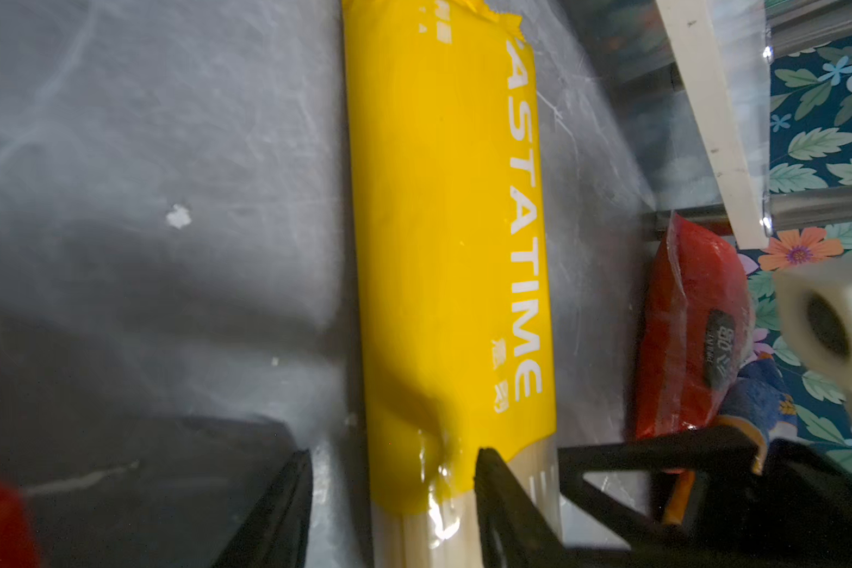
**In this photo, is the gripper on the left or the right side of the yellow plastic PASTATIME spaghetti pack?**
left

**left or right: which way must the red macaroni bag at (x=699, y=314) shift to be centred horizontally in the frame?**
left

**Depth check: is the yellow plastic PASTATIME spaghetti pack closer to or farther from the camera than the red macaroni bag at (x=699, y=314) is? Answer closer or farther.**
closer

